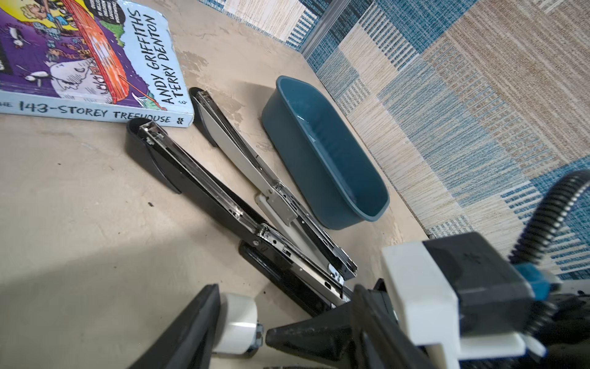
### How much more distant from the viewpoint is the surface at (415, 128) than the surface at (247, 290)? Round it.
43 cm

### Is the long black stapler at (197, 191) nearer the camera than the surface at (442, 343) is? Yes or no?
no

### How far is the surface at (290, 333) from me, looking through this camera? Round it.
15 cm

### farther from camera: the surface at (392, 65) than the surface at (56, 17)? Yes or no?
yes

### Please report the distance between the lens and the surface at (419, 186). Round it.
64 cm

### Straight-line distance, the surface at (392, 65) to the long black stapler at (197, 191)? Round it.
69 cm

